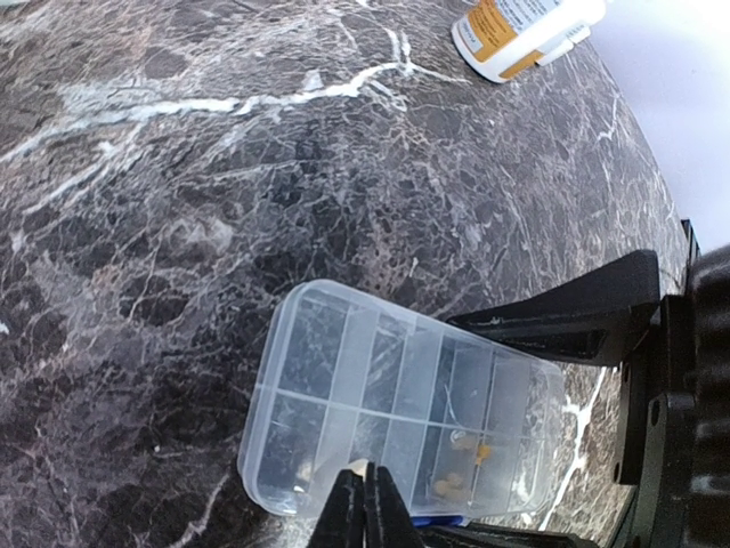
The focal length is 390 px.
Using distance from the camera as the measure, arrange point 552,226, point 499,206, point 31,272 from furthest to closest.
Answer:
point 552,226 → point 499,206 → point 31,272

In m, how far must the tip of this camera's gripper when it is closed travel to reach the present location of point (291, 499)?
0.03

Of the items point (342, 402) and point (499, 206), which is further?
point (499, 206)

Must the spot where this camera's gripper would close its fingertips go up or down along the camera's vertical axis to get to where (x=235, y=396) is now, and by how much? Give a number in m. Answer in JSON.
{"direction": "up", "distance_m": 0.019}

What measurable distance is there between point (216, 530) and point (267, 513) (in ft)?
0.06

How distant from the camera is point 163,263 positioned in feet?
0.34

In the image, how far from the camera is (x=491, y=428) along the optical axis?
0.15 metres

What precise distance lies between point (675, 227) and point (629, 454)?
0.44m

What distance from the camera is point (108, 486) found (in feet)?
0.27

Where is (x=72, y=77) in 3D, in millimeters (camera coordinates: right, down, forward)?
(-96, -67, 96)

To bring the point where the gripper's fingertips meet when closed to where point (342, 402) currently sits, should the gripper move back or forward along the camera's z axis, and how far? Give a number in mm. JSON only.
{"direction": "forward", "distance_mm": 30}

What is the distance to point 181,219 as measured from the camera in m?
0.11

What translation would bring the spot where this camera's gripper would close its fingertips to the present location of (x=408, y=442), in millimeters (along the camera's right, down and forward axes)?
(17, 6, 38)

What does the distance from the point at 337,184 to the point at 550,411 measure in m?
0.15

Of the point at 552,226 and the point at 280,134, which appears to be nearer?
the point at 280,134

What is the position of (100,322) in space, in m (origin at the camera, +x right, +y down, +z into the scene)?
(-0.070, 0.013, 0.092)

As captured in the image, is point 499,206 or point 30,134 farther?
point 499,206

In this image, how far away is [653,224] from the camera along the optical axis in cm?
32.6

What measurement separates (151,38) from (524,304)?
16.4 cm

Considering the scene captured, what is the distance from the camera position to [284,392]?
113mm

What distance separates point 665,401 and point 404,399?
0.286 feet

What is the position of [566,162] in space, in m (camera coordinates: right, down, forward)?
(0.146, -0.078, 0.238)

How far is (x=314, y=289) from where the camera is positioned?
0.375 ft

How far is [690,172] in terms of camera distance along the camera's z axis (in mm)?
423

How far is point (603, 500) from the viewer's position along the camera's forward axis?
0.20m

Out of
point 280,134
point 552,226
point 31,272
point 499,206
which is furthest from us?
point 552,226

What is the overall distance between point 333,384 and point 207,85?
11.2 cm
